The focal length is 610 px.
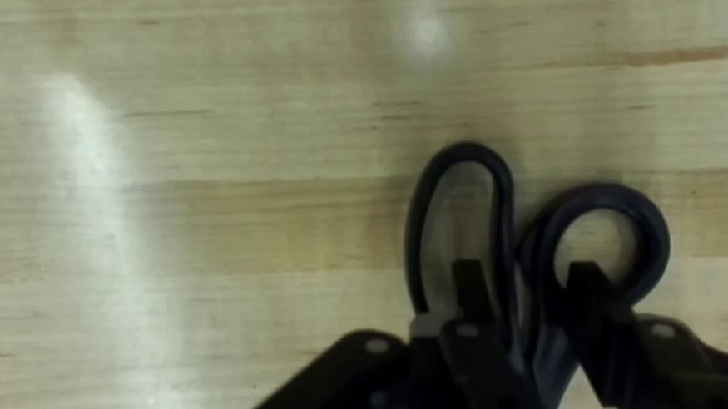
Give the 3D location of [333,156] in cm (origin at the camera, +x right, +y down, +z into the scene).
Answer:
(-0.8, -1.3, 17.3)

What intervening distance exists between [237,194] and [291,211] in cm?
1.6

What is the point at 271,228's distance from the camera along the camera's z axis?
17.6 centimetres

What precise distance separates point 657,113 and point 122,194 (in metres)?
0.152

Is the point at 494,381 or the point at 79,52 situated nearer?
the point at 494,381

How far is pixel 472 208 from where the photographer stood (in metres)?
0.173

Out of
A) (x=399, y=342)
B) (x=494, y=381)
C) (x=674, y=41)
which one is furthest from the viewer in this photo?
(x=674, y=41)

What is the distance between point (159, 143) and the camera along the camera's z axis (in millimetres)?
175

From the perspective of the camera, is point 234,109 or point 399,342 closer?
point 399,342

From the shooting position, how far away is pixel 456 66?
16.9 cm

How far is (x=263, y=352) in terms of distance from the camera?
0.179 m

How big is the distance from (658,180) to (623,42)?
0.132 ft

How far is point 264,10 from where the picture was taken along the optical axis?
0.171 meters

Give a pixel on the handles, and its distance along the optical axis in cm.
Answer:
(658,245), 16.7 cm

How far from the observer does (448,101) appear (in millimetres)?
170

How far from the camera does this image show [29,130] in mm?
176

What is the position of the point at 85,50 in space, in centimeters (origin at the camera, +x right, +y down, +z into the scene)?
(-7.4, -4.1, 17.4)

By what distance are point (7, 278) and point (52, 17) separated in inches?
2.87
